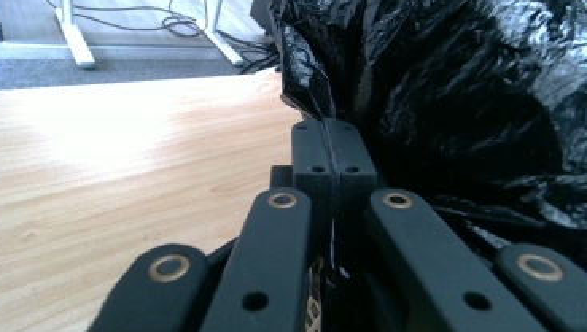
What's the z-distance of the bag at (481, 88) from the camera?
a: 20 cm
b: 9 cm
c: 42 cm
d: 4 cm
b

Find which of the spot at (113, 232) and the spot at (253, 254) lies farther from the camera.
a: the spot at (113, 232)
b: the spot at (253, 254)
a

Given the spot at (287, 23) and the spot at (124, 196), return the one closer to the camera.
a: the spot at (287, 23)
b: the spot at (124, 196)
a

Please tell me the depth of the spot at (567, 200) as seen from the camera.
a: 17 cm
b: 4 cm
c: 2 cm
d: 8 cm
d

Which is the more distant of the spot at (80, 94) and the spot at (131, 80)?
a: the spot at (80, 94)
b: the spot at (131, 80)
b

